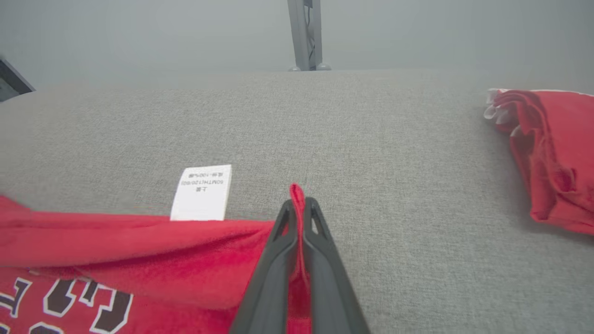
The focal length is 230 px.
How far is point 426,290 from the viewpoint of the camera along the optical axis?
5.19 inches

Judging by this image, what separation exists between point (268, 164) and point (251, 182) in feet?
0.08

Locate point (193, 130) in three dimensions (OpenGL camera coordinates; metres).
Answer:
(-0.114, 0.059, -0.251)

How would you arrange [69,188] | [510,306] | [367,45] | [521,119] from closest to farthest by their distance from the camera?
1. [510,306]
2. [521,119]
3. [69,188]
4. [367,45]

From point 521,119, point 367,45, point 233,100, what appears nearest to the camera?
point 521,119

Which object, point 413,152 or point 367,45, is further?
point 367,45

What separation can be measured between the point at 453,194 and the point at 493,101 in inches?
4.53

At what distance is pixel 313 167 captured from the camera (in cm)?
19.6

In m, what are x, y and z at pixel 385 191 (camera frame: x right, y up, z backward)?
(0.067, -0.005, -0.175)

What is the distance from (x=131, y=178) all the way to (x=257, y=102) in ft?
0.51

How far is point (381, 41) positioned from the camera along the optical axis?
0.54 m

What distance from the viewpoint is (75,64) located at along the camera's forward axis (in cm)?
69.1

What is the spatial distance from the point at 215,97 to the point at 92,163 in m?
0.15

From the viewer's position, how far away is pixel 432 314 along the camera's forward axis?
125 millimetres

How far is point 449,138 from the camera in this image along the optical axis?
206 millimetres

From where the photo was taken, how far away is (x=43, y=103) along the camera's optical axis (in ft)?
1.21

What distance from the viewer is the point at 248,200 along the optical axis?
180 millimetres

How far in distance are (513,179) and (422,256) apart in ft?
0.35

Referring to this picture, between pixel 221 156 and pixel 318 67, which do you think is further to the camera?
pixel 318 67

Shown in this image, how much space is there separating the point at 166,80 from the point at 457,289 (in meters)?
0.45

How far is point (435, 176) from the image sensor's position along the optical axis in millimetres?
180

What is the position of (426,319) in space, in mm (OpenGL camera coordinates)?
(71, -74, -124)

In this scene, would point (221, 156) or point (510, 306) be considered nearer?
point (510, 306)
